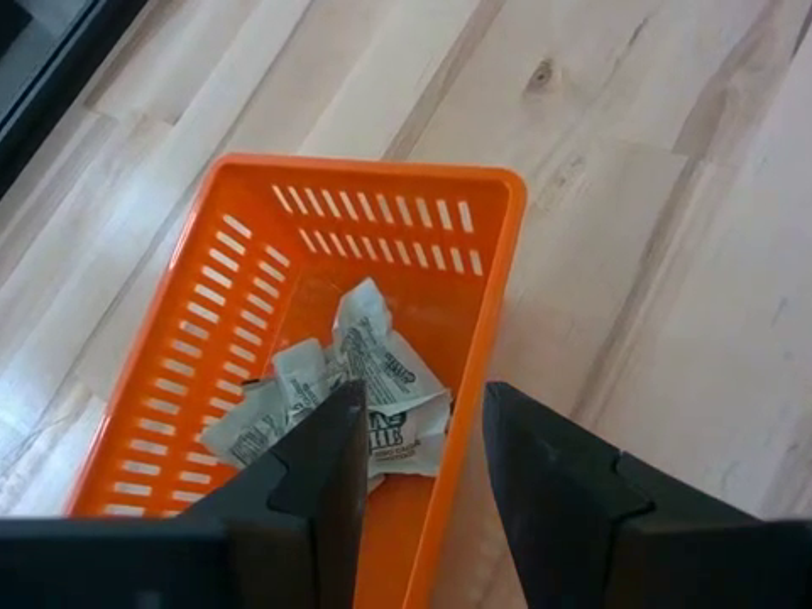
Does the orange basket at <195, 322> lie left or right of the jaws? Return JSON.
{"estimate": "left"}
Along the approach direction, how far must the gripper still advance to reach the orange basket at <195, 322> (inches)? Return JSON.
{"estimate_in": 3.2}
